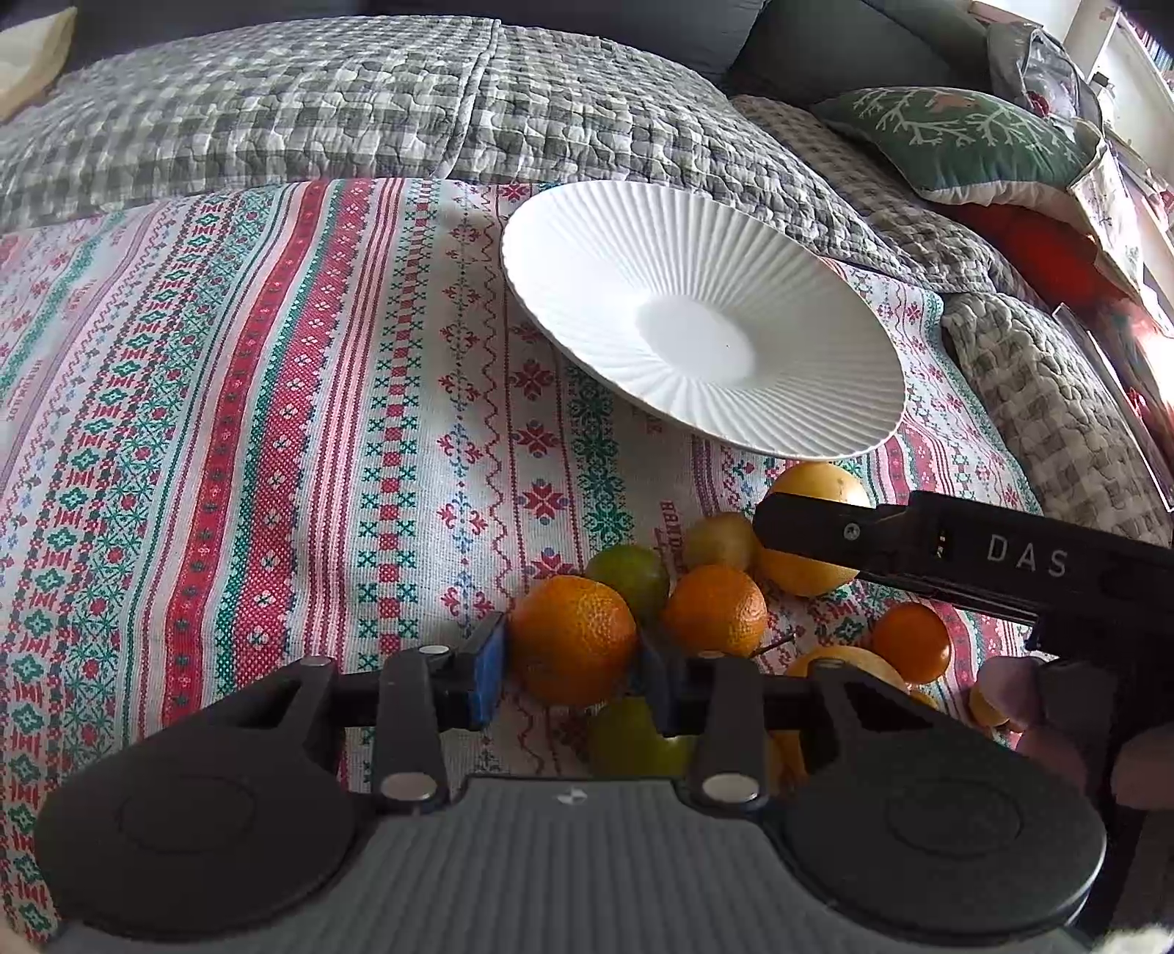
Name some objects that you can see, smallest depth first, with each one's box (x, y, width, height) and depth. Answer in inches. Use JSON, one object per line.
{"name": "green lime", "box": [588, 696, 108, 82], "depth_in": 5.5}
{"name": "green lime", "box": [586, 545, 84, 77], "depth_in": 6.6}
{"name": "yellow fruit", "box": [968, 685, 41, 44], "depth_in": 6.9}
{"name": "yellow fruit", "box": [756, 462, 117, 135], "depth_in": 7.1}
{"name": "yellow fruit", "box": [683, 512, 76, 60], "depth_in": 7.3}
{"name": "white fluted plate", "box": [502, 181, 403, 279], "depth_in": 11.1}
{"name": "gray checkered quilt", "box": [0, 17, 1159, 519], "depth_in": 11.3}

